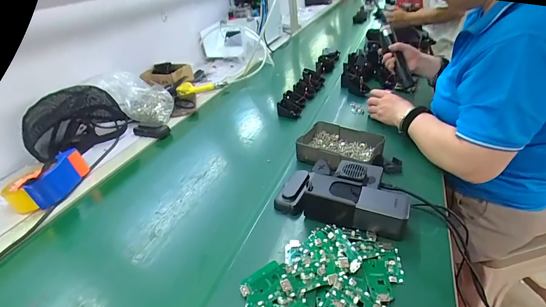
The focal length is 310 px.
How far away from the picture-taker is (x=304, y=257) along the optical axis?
0.456m

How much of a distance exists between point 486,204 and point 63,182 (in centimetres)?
91.6

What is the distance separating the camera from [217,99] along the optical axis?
3.998 feet

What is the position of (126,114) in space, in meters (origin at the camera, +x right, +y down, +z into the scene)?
(-0.456, -0.122, 0.962)

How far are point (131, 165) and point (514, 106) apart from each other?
0.821m

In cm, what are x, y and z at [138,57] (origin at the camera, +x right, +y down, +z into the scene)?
(-62.4, -44.4, 143.2)

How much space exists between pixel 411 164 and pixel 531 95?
0.724 feet

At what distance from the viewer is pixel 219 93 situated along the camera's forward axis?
3.922 feet

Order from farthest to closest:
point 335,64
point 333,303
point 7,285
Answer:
1. point 335,64
2. point 7,285
3. point 333,303

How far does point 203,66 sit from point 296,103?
0.710 m

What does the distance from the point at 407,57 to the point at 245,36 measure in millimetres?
715

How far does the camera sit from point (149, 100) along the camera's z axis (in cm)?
95.4

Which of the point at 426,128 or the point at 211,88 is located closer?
the point at 426,128

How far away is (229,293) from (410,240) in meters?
0.282

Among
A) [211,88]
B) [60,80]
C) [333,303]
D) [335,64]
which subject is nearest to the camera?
[333,303]

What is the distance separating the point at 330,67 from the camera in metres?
1.261

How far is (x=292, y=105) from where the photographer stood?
2.968ft

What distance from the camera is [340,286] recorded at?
39.2 centimetres

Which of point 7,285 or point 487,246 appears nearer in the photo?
point 7,285

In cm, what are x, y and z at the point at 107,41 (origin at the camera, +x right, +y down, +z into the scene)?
(-74.3, -50.5, 139.2)

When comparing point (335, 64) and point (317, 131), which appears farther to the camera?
point (335, 64)

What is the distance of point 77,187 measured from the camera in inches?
27.17

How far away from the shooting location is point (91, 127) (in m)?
0.937
